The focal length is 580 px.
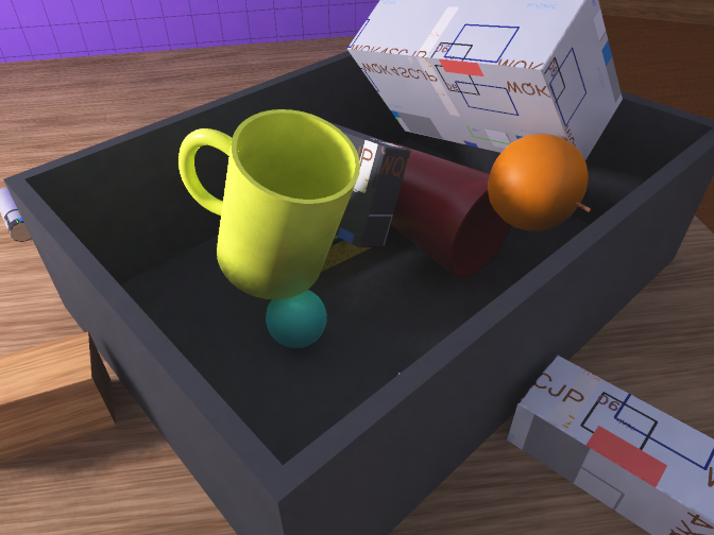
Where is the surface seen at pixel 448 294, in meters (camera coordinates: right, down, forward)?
(0.072, 0.021, 0.455)

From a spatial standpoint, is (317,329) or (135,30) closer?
(317,329)

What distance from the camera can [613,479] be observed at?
315 mm

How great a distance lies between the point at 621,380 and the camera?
39.6 centimetres

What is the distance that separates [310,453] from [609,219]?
219 millimetres

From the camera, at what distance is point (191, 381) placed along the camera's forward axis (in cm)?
24.7

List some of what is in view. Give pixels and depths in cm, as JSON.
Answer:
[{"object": "cup", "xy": [444, 210], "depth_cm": 42.5}, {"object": "box", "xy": [492, 69], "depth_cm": 37.0}, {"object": "battery", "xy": [12, 216], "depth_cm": 50.8}, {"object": "mug", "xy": [267, 222], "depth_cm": 32.4}]

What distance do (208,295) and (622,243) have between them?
0.298 m

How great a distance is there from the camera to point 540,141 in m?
0.376

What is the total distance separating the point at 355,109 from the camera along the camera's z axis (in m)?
0.560

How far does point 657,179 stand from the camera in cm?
36.3

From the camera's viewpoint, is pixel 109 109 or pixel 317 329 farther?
pixel 109 109

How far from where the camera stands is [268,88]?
1.556 ft

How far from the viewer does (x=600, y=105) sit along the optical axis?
41.0cm

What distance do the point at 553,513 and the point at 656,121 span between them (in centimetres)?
29.3

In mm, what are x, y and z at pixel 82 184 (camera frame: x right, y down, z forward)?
(-195, -59, 400)

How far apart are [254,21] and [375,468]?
2.534ft
